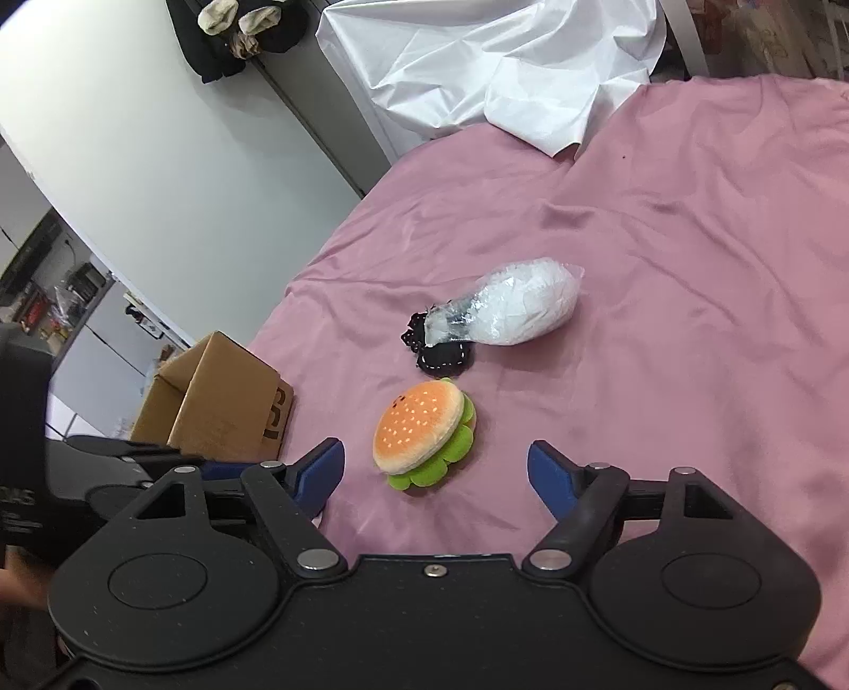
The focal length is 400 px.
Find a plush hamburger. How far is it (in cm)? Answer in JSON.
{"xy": [425, 430], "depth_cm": 19.2}
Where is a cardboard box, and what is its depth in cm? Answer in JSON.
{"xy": [216, 403], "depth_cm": 27.4}
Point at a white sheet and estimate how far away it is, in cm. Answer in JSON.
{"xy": [546, 70], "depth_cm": 48.8}
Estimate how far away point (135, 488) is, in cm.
13.2
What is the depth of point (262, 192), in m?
1.338
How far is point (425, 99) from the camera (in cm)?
57.6
